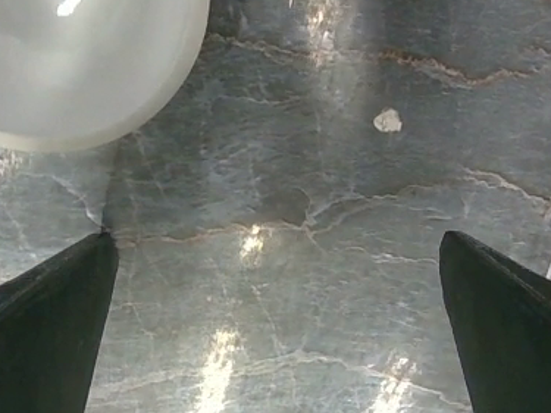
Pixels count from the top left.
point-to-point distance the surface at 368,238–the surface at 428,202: 2 centimetres
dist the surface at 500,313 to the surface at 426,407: 9 centimetres
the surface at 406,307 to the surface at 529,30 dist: 8 centimetres
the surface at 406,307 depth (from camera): 17 centimetres
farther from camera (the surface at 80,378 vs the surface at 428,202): the surface at 428,202
